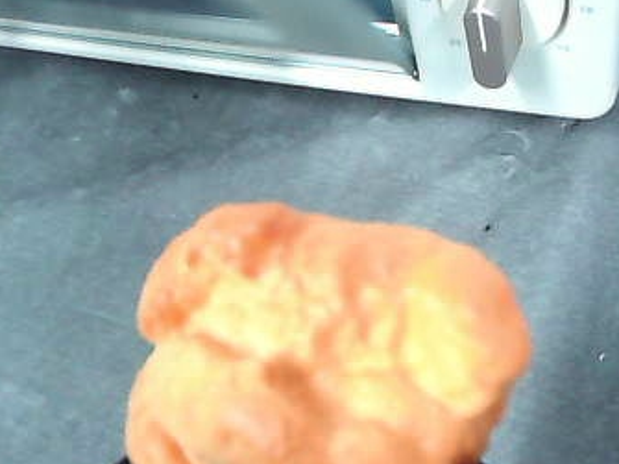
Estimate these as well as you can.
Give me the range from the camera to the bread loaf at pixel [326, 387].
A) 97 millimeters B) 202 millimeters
A
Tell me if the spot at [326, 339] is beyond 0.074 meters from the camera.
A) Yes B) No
A
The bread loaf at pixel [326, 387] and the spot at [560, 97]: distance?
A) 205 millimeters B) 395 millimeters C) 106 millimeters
A
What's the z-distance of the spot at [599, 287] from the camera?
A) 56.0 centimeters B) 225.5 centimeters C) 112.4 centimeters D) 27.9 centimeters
D
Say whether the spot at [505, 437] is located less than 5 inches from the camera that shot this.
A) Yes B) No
B
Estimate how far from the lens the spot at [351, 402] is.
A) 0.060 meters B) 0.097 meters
B
